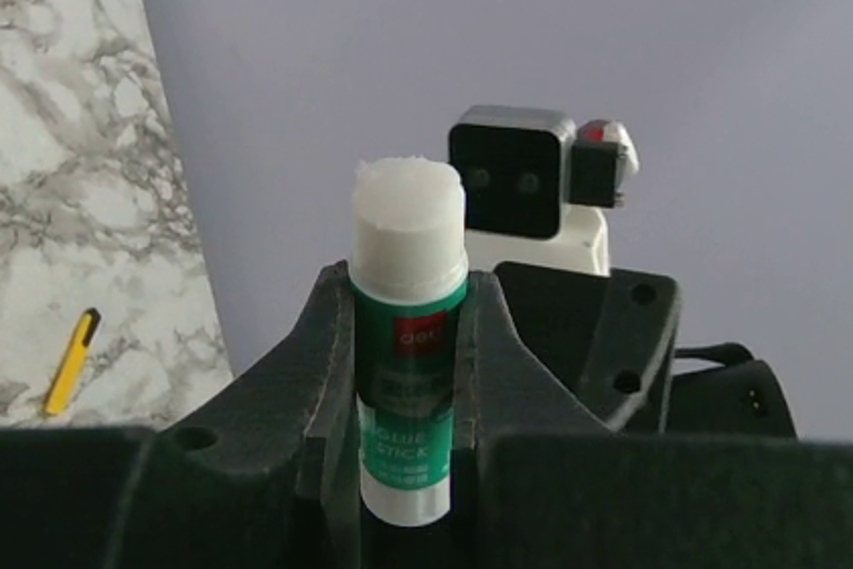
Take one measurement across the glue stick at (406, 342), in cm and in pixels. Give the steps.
True size ≈ 1.3 cm
Edge pixels: (355, 342), (454, 342)
Apparent size = 454 - 355 = 99 px
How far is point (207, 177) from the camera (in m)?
0.876
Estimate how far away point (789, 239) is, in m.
0.782
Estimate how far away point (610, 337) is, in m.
0.223
